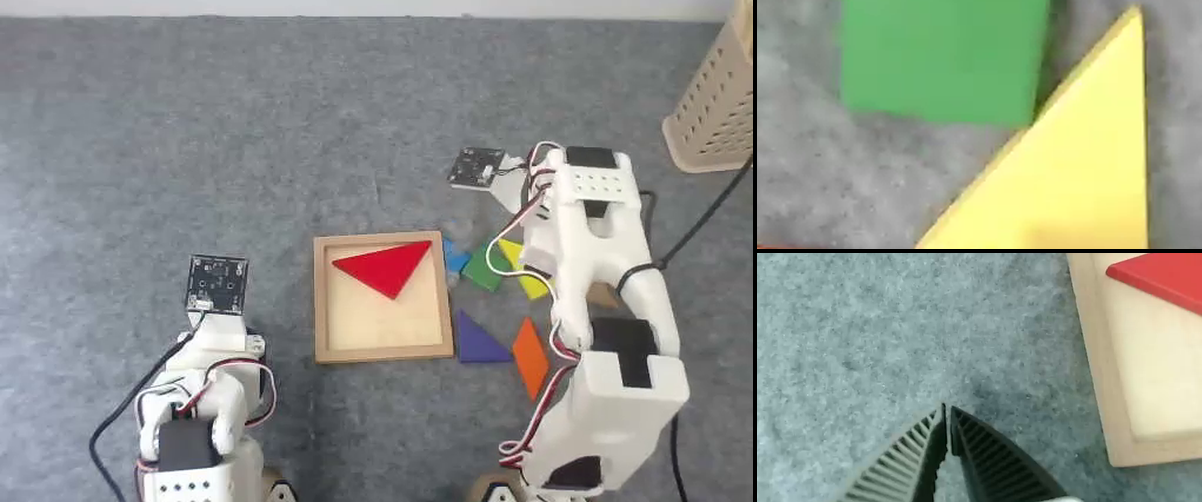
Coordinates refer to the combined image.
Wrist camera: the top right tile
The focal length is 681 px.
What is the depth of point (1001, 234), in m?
0.141
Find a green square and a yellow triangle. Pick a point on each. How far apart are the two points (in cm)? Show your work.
Green square: at (942, 12), depth ≈ 12.2 cm
Yellow triangle: at (1075, 222), depth ≈ 14.0 cm
Offset in the image plane ≈ 4.7 cm
Depth offset = 14.0 - 12.2 = 1.8 cm
Total distance = √(offset in the image plane² + depth offset²) = √(4.7² + 1.8²) = 5.0 cm
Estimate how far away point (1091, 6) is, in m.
0.128
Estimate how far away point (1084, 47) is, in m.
0.131
